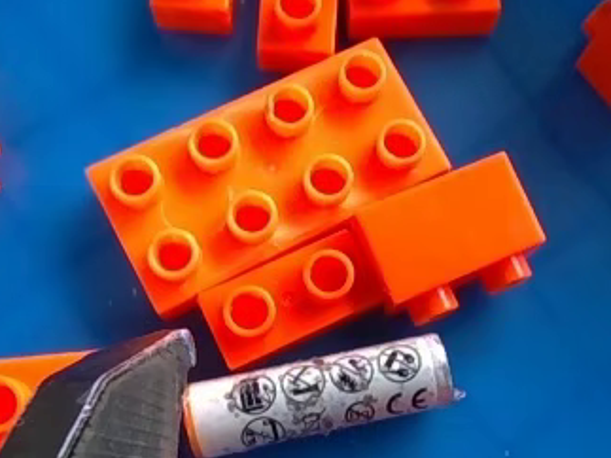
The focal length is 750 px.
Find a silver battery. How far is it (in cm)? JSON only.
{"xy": [349, 388], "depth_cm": 12.9}
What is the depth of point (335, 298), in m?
0.132
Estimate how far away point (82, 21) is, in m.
0.151
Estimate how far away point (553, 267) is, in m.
0.150
